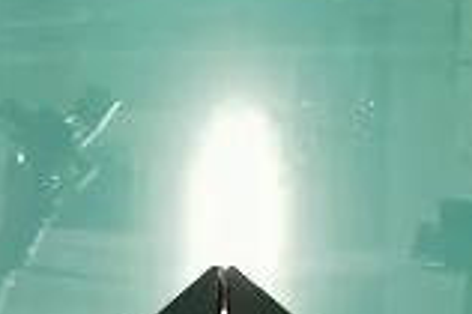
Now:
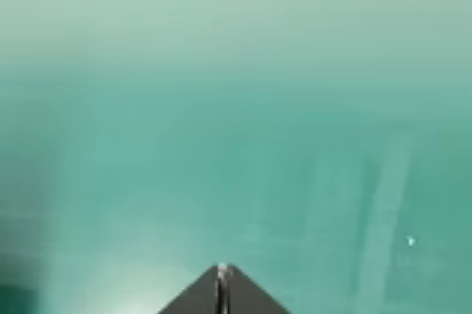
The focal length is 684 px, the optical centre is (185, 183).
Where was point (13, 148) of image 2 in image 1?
out of view
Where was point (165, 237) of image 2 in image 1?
[124, 4]
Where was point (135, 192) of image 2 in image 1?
out of view
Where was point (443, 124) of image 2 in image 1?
out of view
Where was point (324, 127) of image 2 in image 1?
out of view
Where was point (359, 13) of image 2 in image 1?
out of view
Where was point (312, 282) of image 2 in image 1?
[329, 26]
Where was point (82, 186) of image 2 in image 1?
out of view
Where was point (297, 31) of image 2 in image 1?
out of view
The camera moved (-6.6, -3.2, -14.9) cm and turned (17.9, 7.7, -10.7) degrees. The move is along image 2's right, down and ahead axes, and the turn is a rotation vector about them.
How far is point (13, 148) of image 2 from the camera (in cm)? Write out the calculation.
Match in image 1: out of view, so can't triangulate
Depth ≈ 62.9 cm
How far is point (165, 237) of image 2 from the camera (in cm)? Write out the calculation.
Match in image 1: (124, 4)
Lens distortion: small
Without the rotation = (124, 4) rotated by (-17.9, -7.7, 10.7) degrees = (47, 203)
Disparity in x = 47 − 165 = -118 px
Pixels from centre = 47 − 185 = -138 px
Depth = (focal length × move right − pixels from centre × move ahead) ÷ disparity = (684 × (-6.6) − (-138) × (-14.9)) ÷ (-118) = (-4514.4 − 2056.2) ÷ (-118) = -6570.6 ÷ (-118) = 55.7 cm
